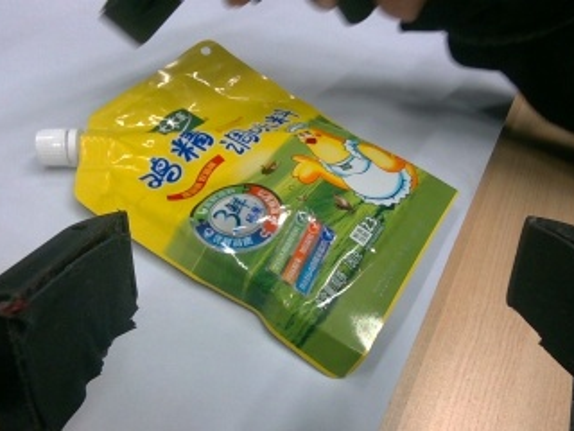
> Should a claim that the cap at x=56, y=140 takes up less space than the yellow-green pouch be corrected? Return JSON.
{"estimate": "no"}
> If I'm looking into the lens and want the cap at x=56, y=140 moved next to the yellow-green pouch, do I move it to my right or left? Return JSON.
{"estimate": "left"}
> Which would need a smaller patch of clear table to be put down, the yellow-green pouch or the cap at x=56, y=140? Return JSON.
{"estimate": "the cap"}
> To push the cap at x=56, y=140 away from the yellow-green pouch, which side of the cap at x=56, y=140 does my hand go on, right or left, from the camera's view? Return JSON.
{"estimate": "right"}
